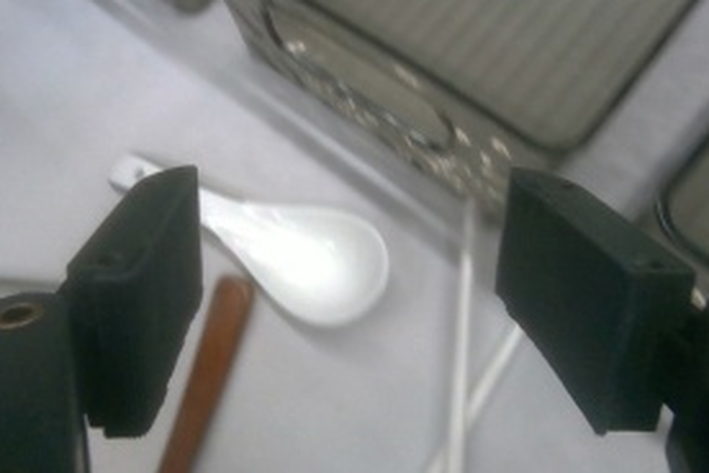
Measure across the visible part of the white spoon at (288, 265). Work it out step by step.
Physical span ≈ 3.9 cm
Opposite edges: (282, 306), (298, 207)
Apparent span = √((298 - 282)² + (306 - 207)²) = 100 px
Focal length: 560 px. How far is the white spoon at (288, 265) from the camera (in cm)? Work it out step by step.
Depth = focal length · physical span / apparent span = 560 · 3.9 / 100 = 21.8 cm
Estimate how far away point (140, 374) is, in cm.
7.0
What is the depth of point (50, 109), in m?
0.276
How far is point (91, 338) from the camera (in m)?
0.068
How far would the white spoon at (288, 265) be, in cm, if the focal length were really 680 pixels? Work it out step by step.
Depth = focal length · physical span / apparent span = 680 · 3.9 / 100 = 26.5 cm
